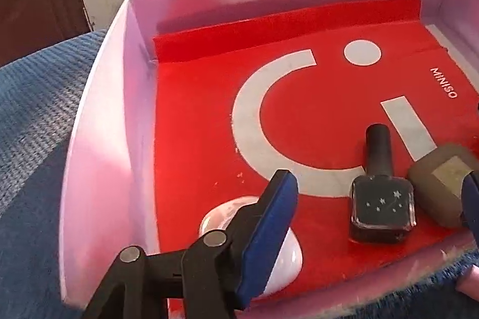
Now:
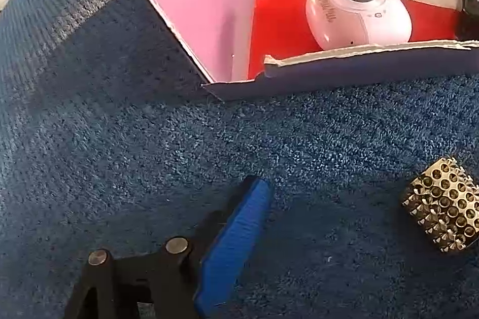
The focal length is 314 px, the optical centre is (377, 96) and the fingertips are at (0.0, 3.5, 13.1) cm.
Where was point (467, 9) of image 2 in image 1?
[356, 220]
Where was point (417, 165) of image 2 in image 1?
out of view
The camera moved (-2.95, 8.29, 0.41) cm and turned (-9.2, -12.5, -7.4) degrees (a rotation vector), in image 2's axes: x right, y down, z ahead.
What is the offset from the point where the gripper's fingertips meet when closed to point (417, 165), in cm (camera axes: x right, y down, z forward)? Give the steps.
Same point in image 1: out of view, so can't triangulate
Estimated depth ≈ 12.7 cm
Right of the camera = (x − centre x) × depth / focal length = (417 − 377) × 12.7 / 314 = 1.6 cm
Down from the camera = (y − centre y) × depth / focal length = (165 − 96) × 12.7 / 314 = 2.8 cm
From the fingertips = (right, down, depth) − fingertips = (1.6, 2.8, 12.7) − (0.0, 3.5, 13.1) = (1.6, -0.7, -0.4) cm
Between the fingers? yes
